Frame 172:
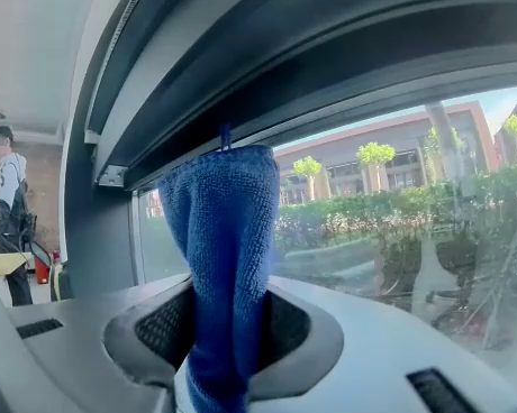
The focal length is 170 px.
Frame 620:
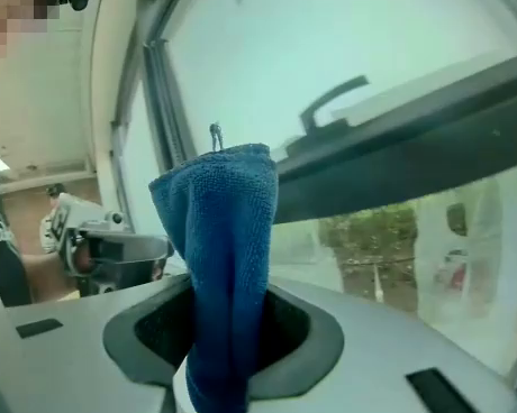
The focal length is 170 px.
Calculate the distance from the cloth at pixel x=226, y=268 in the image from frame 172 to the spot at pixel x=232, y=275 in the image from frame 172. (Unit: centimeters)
0.5

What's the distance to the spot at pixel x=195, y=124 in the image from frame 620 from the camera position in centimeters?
49.4

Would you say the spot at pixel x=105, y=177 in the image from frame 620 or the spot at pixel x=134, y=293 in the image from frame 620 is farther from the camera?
spot at pixel x=105, y=177 in the image from frame 620

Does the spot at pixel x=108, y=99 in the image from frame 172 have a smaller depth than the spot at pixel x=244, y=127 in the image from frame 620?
Yes

